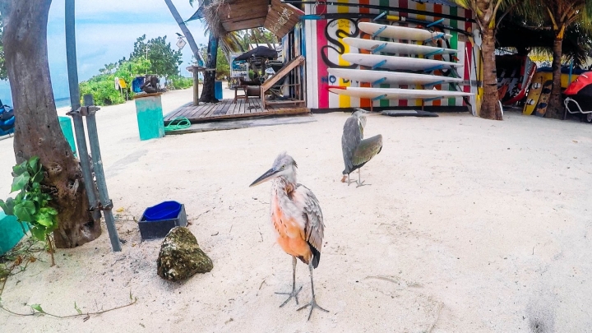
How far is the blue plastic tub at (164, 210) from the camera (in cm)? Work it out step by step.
Edges: (143, 213), (181, 208)
Real span ≈ 32.7 cm
Span in pixels = √((181 − 143)² + (213 − 208)²) = 38 px
Focal length ≈ 370 px
Depth = focal length × real span ÷ span in pixels = 370 × 32.7 ÷ 38 = 318.4 cm
